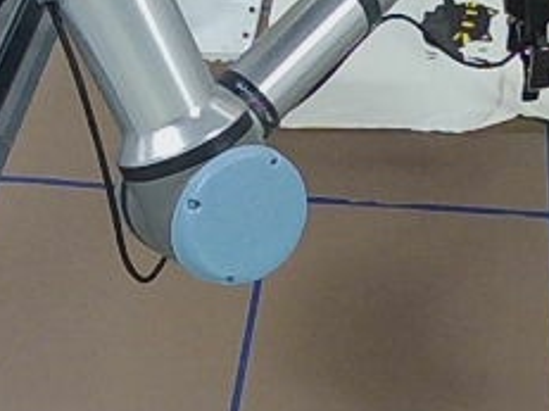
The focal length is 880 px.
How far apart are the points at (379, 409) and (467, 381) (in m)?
0.12
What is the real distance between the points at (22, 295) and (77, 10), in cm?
62.6
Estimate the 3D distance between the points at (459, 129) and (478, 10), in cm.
26.1
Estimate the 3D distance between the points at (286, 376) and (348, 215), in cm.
25.9
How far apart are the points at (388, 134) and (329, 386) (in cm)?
41.4
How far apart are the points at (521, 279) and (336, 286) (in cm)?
24.8
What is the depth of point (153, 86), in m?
0.67
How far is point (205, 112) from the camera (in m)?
0.69
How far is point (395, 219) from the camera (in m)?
1.23
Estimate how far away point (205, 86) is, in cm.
69.1
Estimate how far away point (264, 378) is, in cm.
109.1
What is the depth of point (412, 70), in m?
1.40
